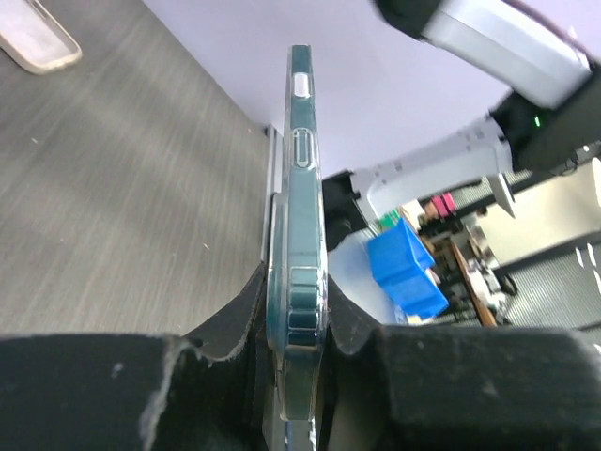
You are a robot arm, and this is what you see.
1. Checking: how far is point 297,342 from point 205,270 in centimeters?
34.7 cm
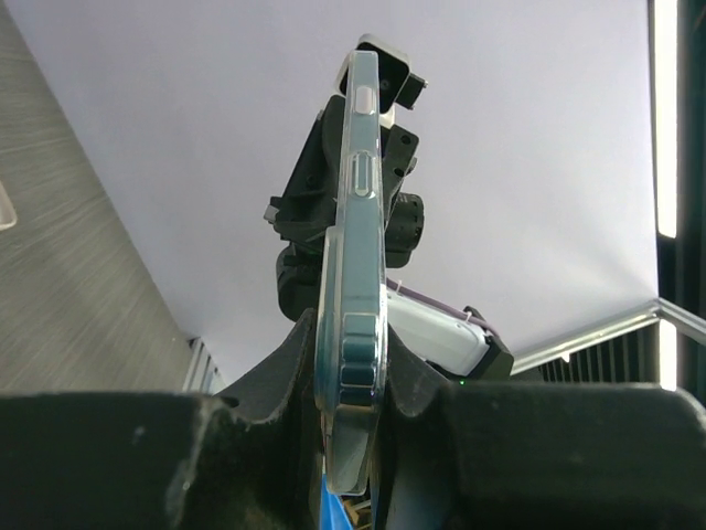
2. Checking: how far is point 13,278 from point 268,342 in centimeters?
46.8 cm
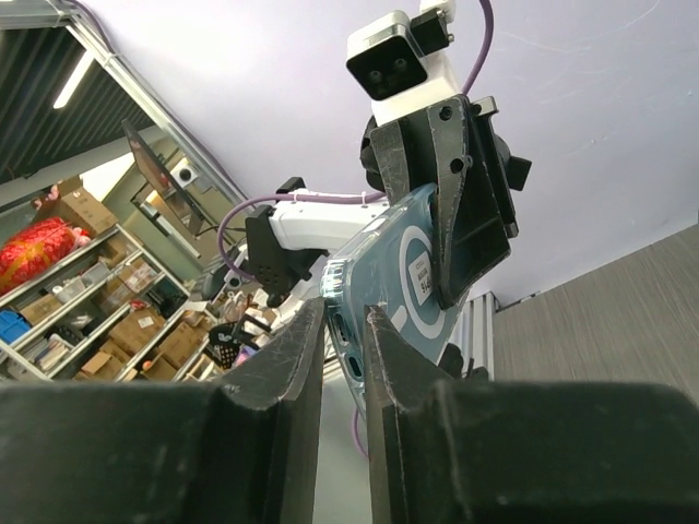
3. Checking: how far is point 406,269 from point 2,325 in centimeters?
378.8 cm
